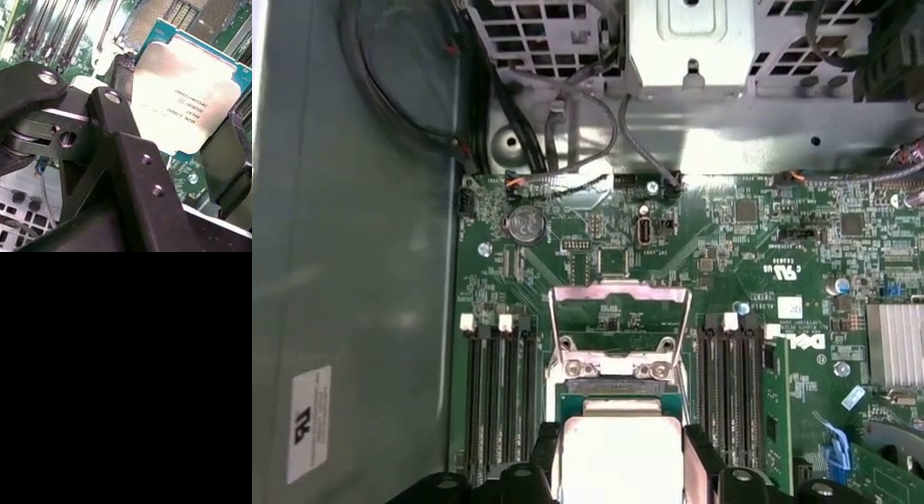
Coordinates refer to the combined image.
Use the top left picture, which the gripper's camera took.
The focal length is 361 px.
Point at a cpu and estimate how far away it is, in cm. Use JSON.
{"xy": [183, 95], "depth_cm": 14.3}
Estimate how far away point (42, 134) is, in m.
0.103
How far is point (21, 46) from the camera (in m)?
0.203
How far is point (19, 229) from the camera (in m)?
0.290
